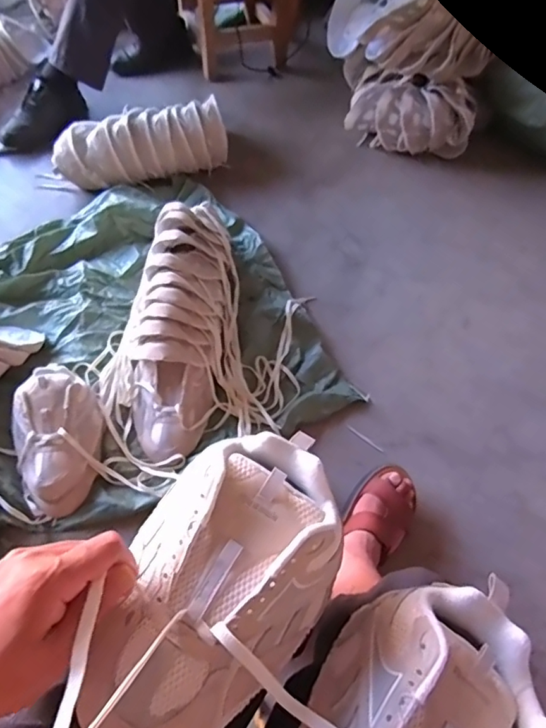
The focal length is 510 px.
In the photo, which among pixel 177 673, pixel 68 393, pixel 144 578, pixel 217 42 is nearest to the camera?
pixel 177 673

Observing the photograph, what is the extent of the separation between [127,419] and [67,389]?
5.20 inches

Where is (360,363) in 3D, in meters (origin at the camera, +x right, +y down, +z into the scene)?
(0.190, -0.002, 1.106)

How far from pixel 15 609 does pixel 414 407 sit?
34.24 inches

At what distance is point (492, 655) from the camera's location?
357 mm

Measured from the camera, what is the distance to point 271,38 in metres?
1.520

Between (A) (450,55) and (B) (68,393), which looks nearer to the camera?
(B) (68,393)

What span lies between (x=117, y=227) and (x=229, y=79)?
0.751m

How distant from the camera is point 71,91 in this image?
138.1 centimetres

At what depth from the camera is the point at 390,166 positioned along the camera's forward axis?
4.646 feet

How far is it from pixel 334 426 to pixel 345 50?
979 millimetres

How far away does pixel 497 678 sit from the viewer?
1.176ft

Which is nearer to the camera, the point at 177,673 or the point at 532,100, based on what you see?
the point at 177,673

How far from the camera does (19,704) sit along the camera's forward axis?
288 mm

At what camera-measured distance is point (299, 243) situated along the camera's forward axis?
123.9 centimetres

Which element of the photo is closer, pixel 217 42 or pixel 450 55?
pixel 450 55

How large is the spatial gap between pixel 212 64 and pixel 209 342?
3.486 feet

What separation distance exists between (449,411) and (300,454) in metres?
0.720

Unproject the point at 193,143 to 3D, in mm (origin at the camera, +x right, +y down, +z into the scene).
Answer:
(-195, -543, 1253)

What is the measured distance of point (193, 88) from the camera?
1.621m

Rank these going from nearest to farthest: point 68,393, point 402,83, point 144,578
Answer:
point 144,578
point 68,393
point 402,83

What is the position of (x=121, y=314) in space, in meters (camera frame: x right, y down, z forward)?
(-0.316, -0.103, 1.057)

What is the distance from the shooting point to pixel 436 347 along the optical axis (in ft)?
3.637
